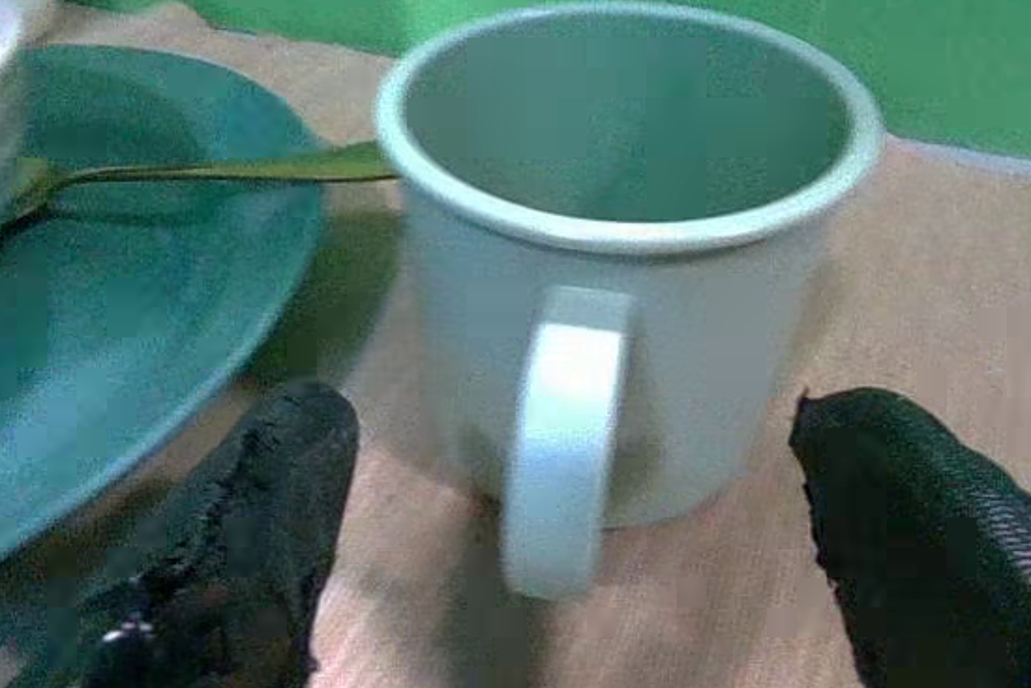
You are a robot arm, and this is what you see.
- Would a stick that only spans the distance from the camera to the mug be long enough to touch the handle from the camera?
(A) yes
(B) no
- (A)
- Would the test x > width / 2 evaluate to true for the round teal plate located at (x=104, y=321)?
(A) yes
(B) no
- (B)
